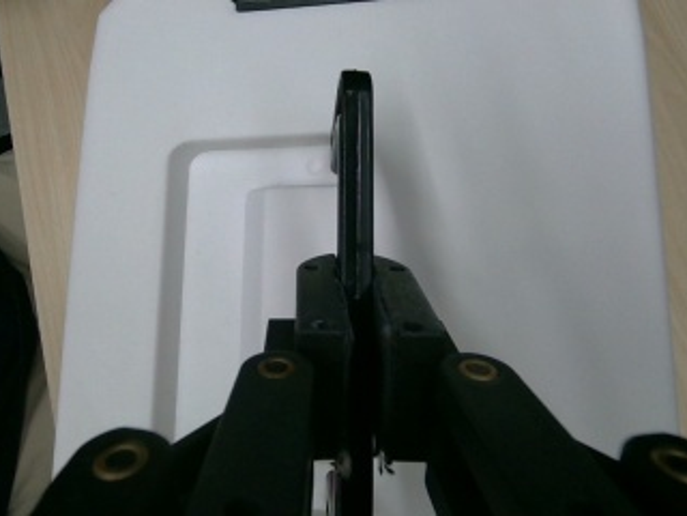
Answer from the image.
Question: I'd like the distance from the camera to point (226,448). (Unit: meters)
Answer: I'd estimate 0.054 m.

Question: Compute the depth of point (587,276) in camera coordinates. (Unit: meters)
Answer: About 0.111 m from the camera.

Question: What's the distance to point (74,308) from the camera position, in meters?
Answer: Its depth is about 0.132 m.

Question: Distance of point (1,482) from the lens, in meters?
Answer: It's about 0.368 m away.

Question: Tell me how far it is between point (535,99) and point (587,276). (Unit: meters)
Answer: roughly 0.045 m

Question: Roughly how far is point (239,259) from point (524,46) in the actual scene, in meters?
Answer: 0.093 m or so.

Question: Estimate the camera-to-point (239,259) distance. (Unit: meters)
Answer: It's 0.132 m away.

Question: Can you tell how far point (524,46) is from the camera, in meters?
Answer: 0.121 m, roughly.

